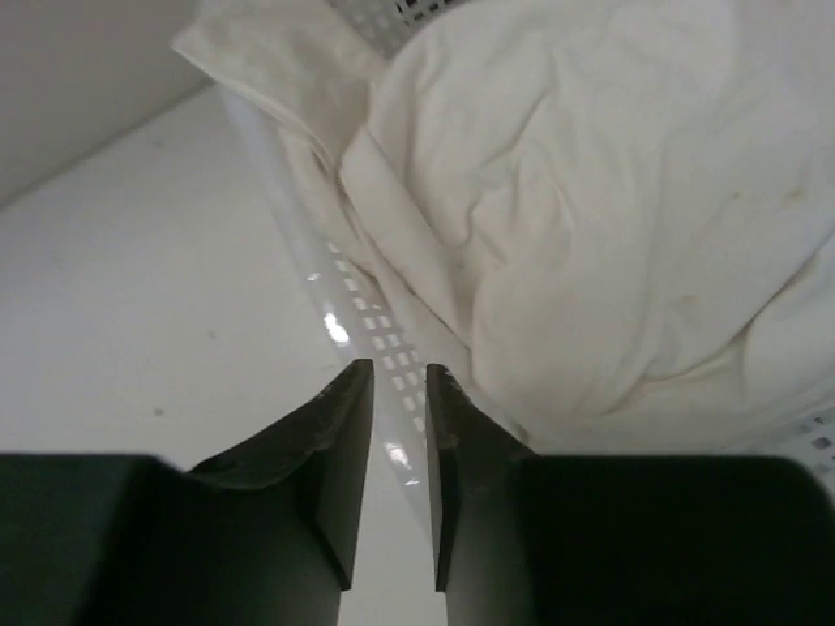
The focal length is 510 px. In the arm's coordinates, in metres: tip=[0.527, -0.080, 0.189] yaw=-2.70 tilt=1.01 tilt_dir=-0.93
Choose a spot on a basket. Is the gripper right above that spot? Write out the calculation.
Basket: pixel (363, 329)
Spot straight below the gripper: (472, 374)
Gap right in the picture ≈ -0.050 m
Gap up in the picture ≈ 0.023 m
Picture right, in the arm's axes = (cos(yaw), sin(yaw)) = (cos(-2.70), sin(-2.70)) = (-0.904, -0.427)
Picture up, in the arm's axes = (-sin(yaw), cos(yaw)) = (0.427, -0.904)
Move = gap right × picture right + gap up × picture up = -0.050 × (-0.904, -0.427) + 0.023 × (0.427, -0.904) = (0.055, 0.001) m
Target = tip + move = (0.527, -0.080) + (0.055, 0.001) = (0.582, -0.079) m
Length of the move = √(0.055² + 0.001²) = 0.055 m
Lined up (within 0.02 m)? 0.055 ≥ 0.02, so no
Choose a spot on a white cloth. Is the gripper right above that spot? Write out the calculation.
White cloth: pixel (581, 189)
Spot straight below the gripper: (472, 374)
Gap right in the picture ≈ 0.053 m
Gap up in the picture ≈ 0.089 m
Picture right, in the arm's axes = (cos(yaw), sin(yaw)) = (cos(-2.70), sin(-2.70)) = (-0.904, -0.427)
Picture up, in the arm's axes = (-sin(yaw), cos(yaw)) = (0.427, -0.904)
Move = gap right × picture right + gap up × picture up = 0.053 × (-0.904, -0.427) + 0.089 × (0.427, -0.904) = (-0.010, -0.103) m
Target = tip + move = (0.527, -0.080) + (-0.010, -0.103) = (0.517, -0.183) m
Length of the move = √((-0.010)² + (-0.103)²) = 0.103 m
Lined up (within 0.02 m)? 0.103 ≥ 0.02, so no
